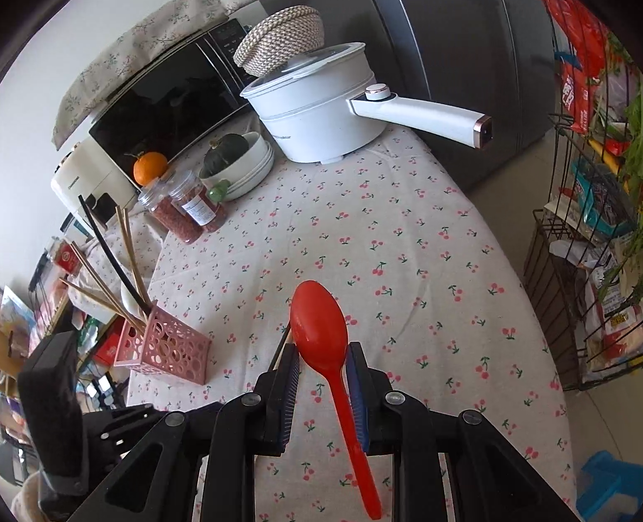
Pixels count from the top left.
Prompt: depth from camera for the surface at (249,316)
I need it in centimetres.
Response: 30.4 cm

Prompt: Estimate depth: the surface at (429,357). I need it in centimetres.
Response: 19.4 cm

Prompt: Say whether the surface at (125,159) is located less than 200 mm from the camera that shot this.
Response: no

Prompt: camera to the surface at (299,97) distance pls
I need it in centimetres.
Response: 32.3 cm

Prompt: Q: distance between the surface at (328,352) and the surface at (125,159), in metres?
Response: 0.677 m

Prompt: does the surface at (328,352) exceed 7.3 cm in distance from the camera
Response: yes

